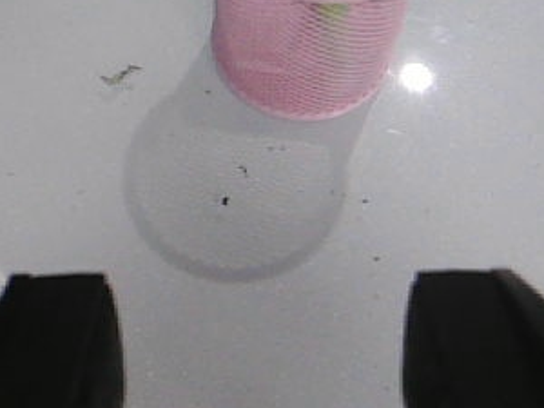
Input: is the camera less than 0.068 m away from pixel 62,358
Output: no
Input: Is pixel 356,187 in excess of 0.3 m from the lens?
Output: yes
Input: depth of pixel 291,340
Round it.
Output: 0.35 m
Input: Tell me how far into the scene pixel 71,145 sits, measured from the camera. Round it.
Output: 0.37 m
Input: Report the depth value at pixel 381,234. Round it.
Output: 0.37 m
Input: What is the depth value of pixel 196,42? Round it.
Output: 0.39 m
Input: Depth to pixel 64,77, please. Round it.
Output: 0.38 m
